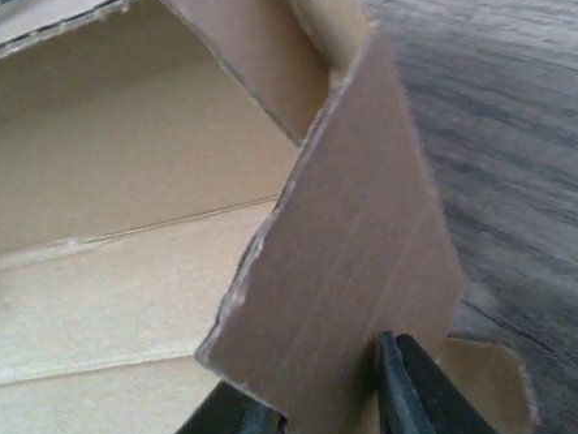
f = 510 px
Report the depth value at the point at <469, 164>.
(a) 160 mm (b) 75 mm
a
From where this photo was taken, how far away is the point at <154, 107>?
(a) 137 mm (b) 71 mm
a
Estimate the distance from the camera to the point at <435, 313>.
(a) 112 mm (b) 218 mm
a
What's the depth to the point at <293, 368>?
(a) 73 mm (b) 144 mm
a
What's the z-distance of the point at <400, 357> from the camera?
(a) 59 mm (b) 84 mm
b
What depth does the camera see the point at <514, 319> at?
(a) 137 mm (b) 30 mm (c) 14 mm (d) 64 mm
a
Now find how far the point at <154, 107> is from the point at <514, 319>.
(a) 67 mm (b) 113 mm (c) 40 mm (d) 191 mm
b
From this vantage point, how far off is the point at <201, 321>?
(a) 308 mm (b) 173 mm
b
